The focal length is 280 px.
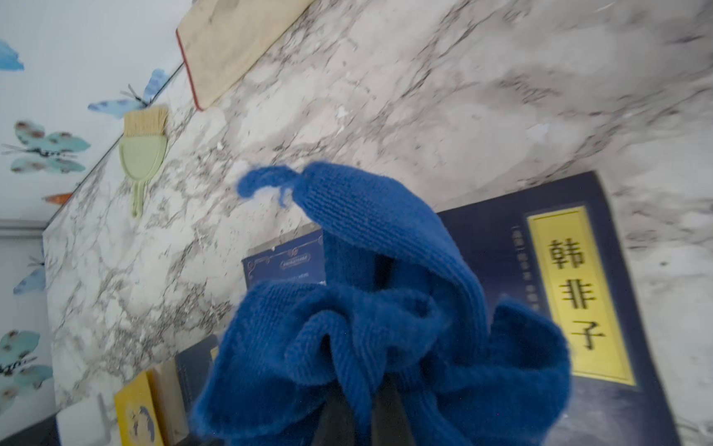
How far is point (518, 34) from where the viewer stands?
0.205 m

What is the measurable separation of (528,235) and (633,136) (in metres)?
0.086

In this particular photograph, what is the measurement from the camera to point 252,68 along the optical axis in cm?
33.2

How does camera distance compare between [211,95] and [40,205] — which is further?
[40,205]

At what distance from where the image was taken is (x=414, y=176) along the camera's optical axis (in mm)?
236

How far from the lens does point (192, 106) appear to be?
38.3 centimetres

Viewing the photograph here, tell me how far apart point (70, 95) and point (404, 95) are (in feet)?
1.683

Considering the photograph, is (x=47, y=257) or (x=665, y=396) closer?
(x=665, y=396)

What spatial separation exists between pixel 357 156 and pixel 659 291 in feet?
0.728

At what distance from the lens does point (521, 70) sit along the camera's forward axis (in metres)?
0.203

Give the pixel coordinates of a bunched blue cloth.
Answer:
(384, 306)

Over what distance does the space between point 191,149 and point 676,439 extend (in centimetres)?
49.8

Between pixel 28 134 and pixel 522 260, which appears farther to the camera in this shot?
pixel 28 134

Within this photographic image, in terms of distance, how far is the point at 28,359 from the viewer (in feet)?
1.864

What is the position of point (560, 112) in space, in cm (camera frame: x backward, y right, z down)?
(-19.1, 13.9, -7.0)

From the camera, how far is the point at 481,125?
0.701ft

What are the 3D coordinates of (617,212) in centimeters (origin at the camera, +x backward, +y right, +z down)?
(-17.6, 16.3, -0.6)

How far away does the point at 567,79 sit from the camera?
190 millimetres
